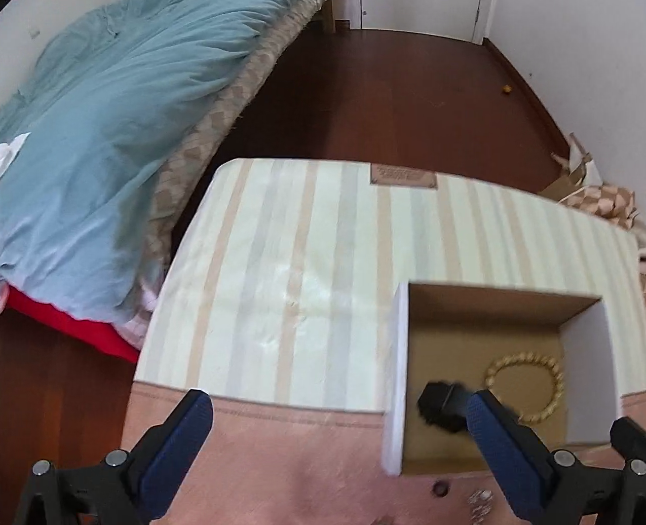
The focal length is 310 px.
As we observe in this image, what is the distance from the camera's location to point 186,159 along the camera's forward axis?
1.334 feet

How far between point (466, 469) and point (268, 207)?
29.4 centimetres

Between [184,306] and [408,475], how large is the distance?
0.238m

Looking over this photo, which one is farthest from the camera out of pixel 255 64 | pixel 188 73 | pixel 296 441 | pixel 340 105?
pixel 340 105

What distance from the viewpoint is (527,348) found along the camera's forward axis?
22.2 centimetres

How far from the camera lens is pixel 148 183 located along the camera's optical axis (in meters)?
0.315

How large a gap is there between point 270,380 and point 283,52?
1.891 m

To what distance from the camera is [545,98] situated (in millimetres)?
1042

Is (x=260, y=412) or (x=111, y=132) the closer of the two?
(x=260, y=412)

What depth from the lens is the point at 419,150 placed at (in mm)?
999

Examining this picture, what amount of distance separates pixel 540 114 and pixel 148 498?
1684mm

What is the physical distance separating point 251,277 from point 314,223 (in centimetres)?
8.2

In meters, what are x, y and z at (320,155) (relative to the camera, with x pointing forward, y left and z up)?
(1.006, 0.009, 0.360)

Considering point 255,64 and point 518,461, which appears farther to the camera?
point 255,64

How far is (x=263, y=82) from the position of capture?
1.938ft

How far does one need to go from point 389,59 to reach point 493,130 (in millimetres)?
748

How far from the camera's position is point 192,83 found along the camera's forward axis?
0.352 meters

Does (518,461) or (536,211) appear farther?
(536,211)

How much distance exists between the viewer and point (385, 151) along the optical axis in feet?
3.281

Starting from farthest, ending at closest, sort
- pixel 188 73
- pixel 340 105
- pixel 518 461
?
1. pixel 340 105
2. pixel 188 73
3. pixel 518 461

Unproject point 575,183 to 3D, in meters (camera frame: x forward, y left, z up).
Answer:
(0.635, -0.692, 0.248)

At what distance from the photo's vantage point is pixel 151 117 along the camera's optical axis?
0.293 metres

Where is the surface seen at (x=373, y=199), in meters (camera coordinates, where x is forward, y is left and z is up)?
(0.316, -0.051, 0.066)
